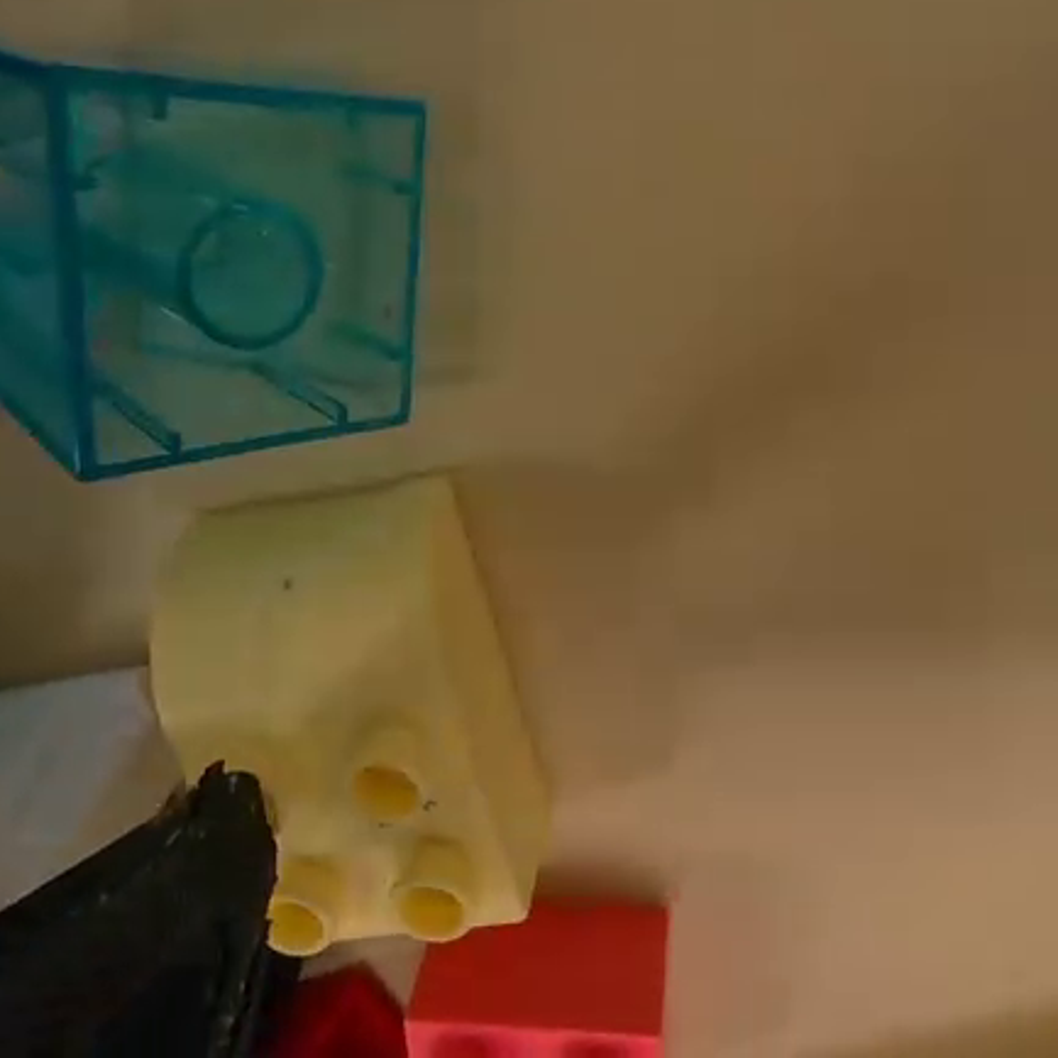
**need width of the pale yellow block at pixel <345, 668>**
About 40 millimeters

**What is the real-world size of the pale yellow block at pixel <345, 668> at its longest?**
About 56 millimeters

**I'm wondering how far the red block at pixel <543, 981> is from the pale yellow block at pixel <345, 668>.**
About 52 millimeters

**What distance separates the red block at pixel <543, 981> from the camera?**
About 124 millimeters

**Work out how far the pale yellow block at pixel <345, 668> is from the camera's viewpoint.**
About 105 millimeters

